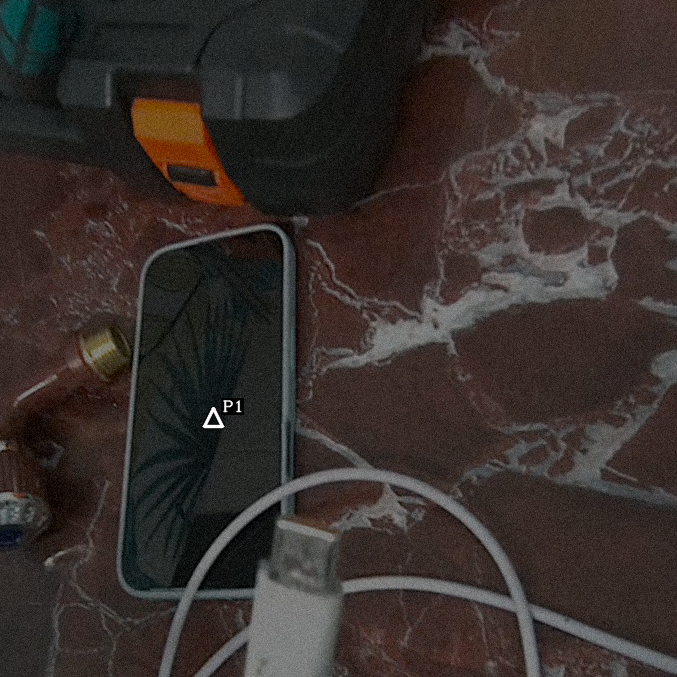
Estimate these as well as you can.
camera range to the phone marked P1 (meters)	0.289
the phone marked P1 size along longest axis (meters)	0.135
